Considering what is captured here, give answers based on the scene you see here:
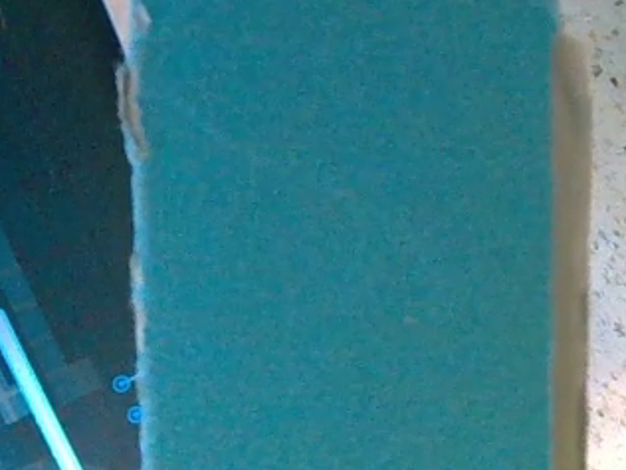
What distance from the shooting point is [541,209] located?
51 mm

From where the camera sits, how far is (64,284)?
78.7 centimetres

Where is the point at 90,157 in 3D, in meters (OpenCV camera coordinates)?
(-0.223, -0.078, 0.791)

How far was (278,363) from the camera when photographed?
0.053m

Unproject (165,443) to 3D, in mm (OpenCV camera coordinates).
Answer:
(-10, 14, 54)

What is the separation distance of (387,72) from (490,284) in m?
0.016

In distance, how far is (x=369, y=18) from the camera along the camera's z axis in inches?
2.04

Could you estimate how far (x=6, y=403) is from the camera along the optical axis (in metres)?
0.772

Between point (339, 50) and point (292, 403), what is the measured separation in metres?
0.024

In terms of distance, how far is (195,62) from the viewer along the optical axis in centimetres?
5.3

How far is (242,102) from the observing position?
5.3cm

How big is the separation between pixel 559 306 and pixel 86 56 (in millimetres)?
793

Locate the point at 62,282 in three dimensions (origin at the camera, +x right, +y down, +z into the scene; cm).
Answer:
(-25.0, 4.8, 78.6)

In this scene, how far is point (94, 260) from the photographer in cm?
79.6

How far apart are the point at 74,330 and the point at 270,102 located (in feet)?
2.570

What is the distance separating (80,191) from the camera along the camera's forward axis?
2.588 ft

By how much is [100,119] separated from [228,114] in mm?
777

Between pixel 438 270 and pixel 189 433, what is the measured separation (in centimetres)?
2.0
